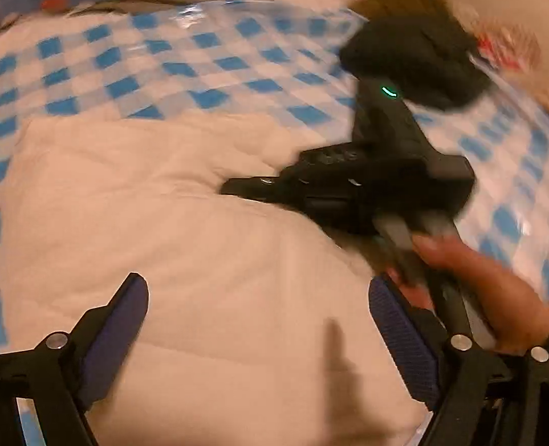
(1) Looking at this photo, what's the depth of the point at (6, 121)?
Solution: 318mm or so.
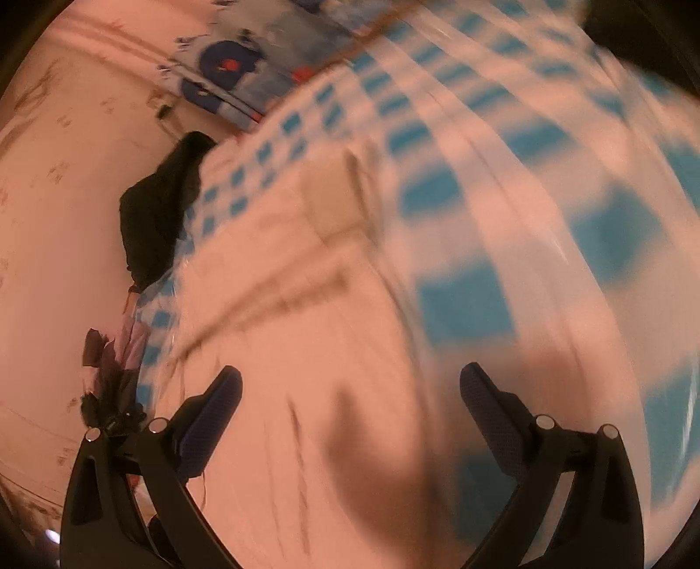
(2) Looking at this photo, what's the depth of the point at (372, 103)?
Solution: 331mm or so.
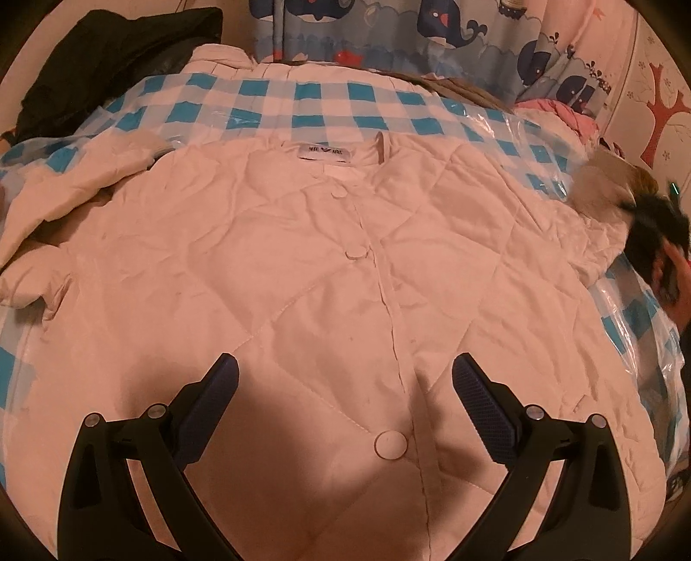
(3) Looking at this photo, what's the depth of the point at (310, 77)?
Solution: 390mm or so.
